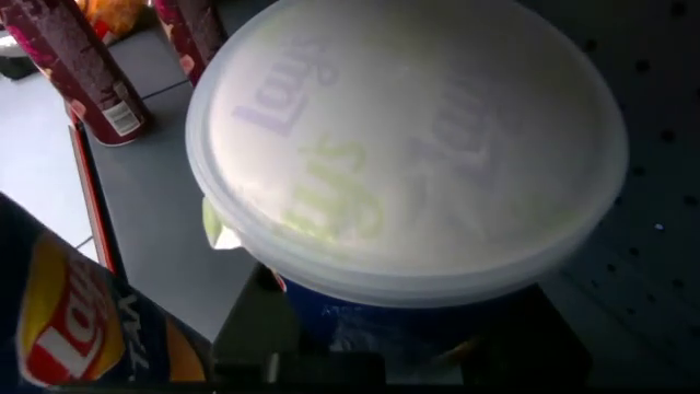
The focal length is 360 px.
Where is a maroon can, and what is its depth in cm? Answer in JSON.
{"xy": [47, 25], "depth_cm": 31.5}
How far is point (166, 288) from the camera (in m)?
0.298
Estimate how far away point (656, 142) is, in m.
0.183
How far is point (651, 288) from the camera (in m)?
0.225
